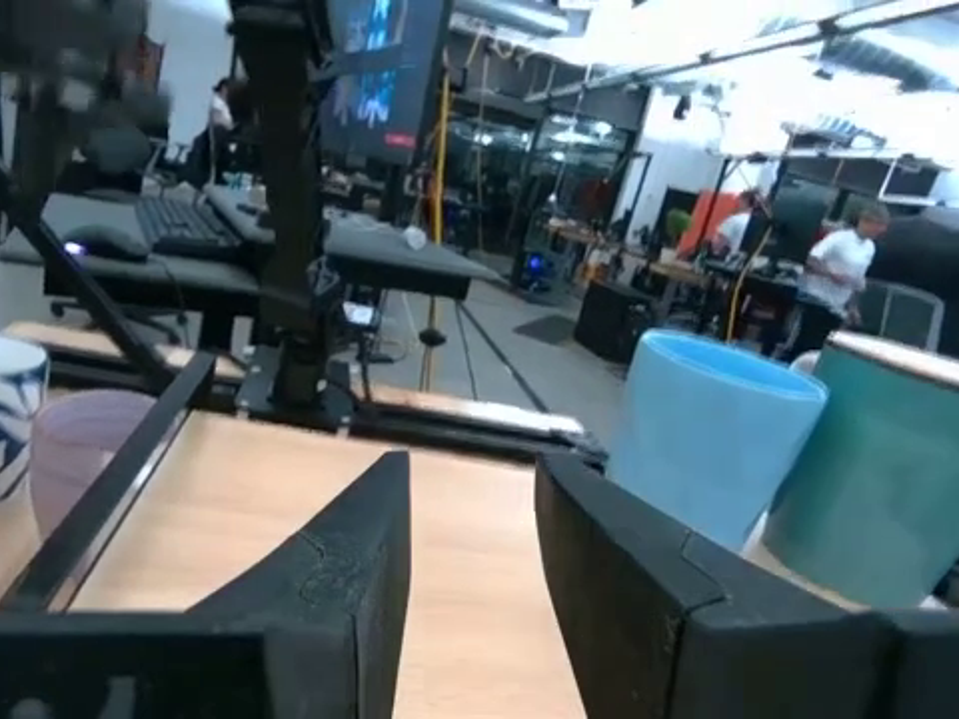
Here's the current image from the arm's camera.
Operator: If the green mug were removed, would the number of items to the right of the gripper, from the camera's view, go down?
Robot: Yes.
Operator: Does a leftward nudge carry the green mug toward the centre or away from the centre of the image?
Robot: Toward the centre.
